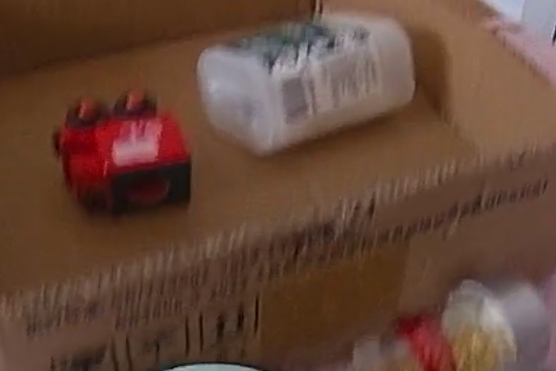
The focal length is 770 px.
### The white bottle seen at x=279, y=88 is how far from the camera?
0.319 metres from the camera.

### What's the camera's distance to the cardboard box seen at x=290, y=255?
Estimated at 0.236 metres.

### What is the maximum extent of the white bottle seen at x=279, y=88?
Around 0.100 metres, longest side.

